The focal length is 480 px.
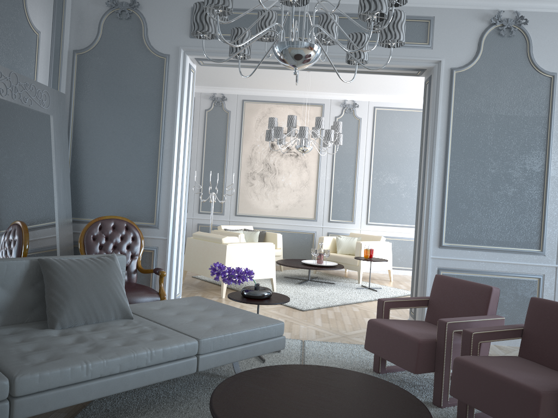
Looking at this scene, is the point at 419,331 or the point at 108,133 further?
the point at 108,133

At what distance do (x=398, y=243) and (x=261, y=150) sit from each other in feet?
8.44

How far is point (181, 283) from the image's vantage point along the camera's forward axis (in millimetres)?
4232

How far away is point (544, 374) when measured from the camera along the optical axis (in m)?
2.13

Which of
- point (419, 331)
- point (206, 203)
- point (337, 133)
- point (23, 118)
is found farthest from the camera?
point (206, 203)

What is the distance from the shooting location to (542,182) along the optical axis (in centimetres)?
382

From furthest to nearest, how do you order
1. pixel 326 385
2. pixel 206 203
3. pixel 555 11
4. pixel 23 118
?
pixel 206 203
pixel 555 11
pixel 23 118
pixel 326 385

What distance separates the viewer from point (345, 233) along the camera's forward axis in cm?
752

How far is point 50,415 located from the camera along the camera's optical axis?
2.19 metres

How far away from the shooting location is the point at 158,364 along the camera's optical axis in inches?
82.7

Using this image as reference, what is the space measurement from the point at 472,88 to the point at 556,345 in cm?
222

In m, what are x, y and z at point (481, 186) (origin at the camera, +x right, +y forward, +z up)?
(1.62, 3.84, 0.11)

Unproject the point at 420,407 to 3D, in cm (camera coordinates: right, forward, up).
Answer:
(57, 195, -84)

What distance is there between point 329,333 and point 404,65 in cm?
224

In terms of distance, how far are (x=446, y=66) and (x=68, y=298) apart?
3.21 m

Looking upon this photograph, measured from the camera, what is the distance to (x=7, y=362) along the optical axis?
1799 mm

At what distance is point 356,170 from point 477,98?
145 inches

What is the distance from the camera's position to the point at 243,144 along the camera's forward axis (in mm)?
7623

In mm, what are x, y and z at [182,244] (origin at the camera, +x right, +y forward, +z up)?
(-845, 4219, -385)

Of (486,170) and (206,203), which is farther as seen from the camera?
(206,203)

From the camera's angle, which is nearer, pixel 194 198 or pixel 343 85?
pixel 343 85

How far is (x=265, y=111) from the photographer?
760cm

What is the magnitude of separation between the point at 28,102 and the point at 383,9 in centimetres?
267
